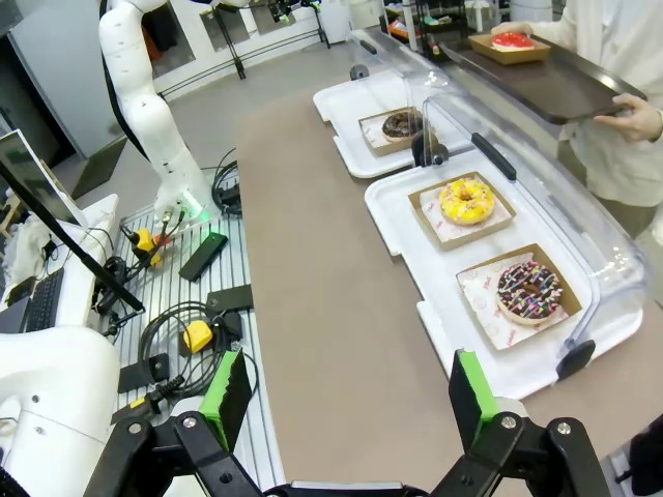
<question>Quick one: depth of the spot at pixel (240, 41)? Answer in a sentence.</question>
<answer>The spot at pixel (240, 41) sits 350.4 centimeters from the camera.</answer>
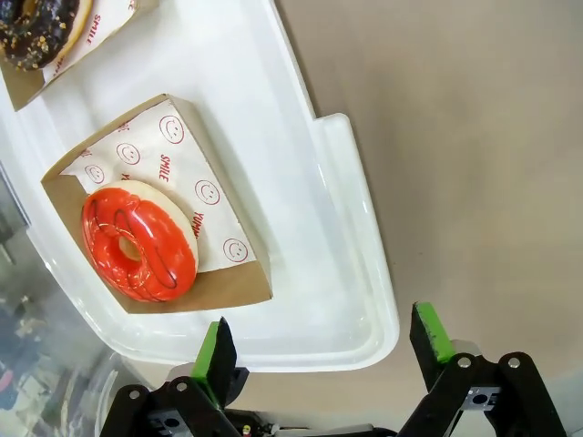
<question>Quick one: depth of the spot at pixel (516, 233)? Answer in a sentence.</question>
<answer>The spot at pixel (516, 233) sits 17.5 centimeters from the camera.</answer>
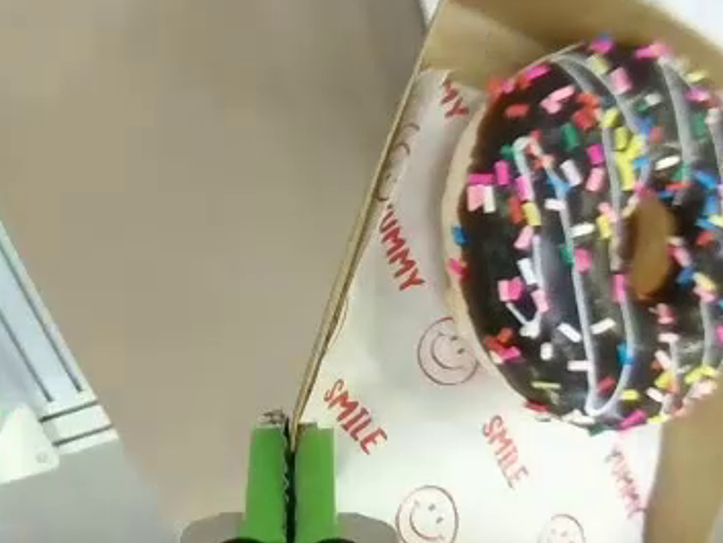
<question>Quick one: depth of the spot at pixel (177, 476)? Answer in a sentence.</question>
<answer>The spot at pixel (177, 476) sits 49.3 centimeters from the camera.</answer>
